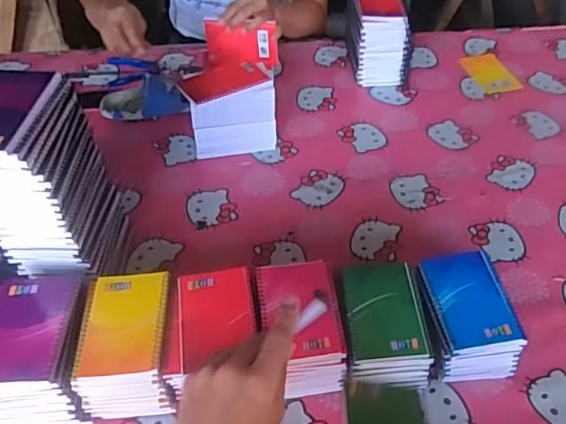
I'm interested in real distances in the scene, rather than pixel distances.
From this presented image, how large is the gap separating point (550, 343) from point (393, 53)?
62.1 centimetres

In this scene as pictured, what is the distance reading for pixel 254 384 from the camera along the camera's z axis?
15.68 inches

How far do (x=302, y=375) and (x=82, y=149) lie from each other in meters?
0.36

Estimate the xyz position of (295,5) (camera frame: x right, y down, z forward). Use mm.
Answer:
(34, -432, 1209)

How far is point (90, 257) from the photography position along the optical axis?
69.7 cm

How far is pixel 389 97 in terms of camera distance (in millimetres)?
1078

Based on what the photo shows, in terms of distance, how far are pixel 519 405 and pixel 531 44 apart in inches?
34.34

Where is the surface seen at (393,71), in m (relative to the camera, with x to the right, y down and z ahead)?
(0.217, -0.269, 1.075)

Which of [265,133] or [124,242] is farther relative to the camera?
[265,133]

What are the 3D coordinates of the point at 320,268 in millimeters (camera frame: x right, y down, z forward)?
(48, 69, 656)

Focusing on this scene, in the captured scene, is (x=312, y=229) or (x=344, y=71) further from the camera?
(x=344, y=71)

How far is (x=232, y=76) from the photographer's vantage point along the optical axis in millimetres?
940

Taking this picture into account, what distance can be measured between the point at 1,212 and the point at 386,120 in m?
0.65

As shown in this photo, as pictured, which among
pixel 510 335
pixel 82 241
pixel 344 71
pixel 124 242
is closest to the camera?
pixel 510 335

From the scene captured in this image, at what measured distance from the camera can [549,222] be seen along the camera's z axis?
2.656ft

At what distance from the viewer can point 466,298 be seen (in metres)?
0.62

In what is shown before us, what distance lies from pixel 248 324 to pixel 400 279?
7.39 inches

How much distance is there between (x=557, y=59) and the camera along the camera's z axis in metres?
1.15

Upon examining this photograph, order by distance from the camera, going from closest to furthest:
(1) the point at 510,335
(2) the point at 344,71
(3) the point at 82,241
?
(1) the point at 510,335 < (3) the point at 82,241 < (2) the point at 344,71

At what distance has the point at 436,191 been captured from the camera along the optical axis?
0.87 m

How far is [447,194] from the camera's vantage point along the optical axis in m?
0.87

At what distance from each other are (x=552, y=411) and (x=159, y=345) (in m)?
0.46

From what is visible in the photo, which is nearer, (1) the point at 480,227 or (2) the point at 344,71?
(1) the point at 480,227
